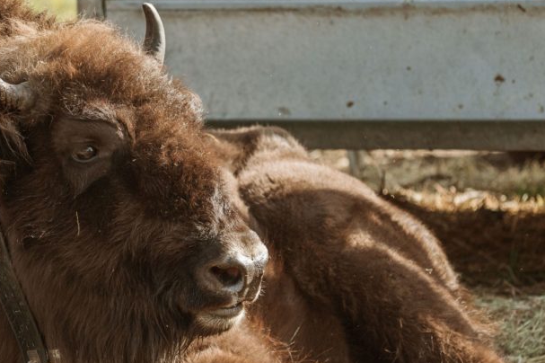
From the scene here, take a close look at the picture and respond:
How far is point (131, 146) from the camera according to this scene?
309 inches

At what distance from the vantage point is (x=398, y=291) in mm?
10345

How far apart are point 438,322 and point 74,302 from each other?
2.41 meters

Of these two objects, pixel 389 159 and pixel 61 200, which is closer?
pixel 61 200

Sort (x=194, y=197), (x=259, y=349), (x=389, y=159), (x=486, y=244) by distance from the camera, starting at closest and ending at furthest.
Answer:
(x=194, y=197), (x=259, y=349), (x=486, y=244), (x=389, y=159)

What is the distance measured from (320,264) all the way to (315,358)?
1.32 ft

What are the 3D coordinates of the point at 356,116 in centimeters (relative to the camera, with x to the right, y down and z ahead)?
(41, -32, 1232)

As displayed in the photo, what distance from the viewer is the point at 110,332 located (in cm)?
832

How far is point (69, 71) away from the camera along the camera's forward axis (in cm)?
807

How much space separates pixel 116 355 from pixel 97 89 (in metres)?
0.96

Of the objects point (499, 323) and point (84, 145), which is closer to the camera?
point (84, 145)

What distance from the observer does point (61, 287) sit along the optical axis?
8228 mm

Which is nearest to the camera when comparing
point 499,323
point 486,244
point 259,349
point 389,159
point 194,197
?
point 194,197

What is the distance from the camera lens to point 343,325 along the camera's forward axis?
34.9 feet

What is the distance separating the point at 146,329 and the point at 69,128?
2.52 ft

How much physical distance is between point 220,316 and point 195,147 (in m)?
0.55

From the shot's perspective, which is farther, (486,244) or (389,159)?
(389,159)

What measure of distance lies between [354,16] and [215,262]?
4.71 m

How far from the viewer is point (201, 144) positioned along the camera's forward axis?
26.4ft

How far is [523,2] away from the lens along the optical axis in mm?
11845

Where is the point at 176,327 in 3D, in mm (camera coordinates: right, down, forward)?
(-318, 483, 8192)

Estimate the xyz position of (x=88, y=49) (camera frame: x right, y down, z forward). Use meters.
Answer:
(-0.61, -0.44, 8.26)

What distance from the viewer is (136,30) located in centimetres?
1250
